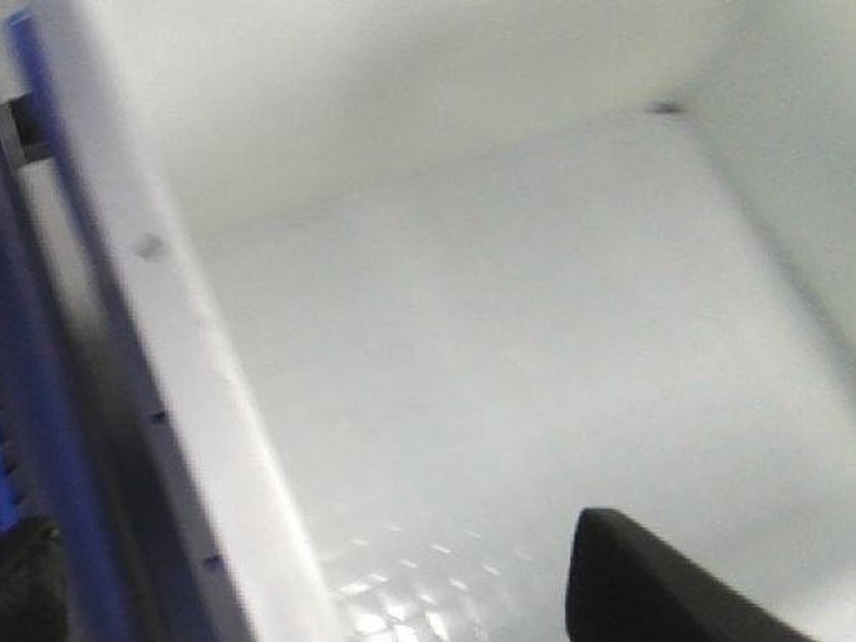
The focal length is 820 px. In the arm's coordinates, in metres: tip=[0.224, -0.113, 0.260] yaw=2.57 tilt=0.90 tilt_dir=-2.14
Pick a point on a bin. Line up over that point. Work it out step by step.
Bin: at (507, 333)
Going straight down, the gripper lands at: (315, 630)
Gap right in the picture ~ 0.106 m
Gap up in the picture ~ 0.196 m
Picture right, in the arm's axes = (cos(yaw), sin(yaw)) = (cos(2.57), sin(2.57)) = (-0.841, 0.541)
Picture up, in the arm's axes = (-sin(yaw), cos(yaw)) = (-0.541, -0.841)
Move = gap right * picture right + gap up * picture up = 0.106 * (-0.841, 0.541) + 0.196 * (-0.541, -0.841) = (-0.195, -0.107) m
Goal = tip + move = (0.224, -0.113) + (-0.195, -0.107) = (0.029, -0.220) m
Distance to move = sqrt((-0.195)**2 + (-0.107)**2) = 0.222 m
Lined up to begin with (within 0.02 m)? 0.222 >= 0.02, so no
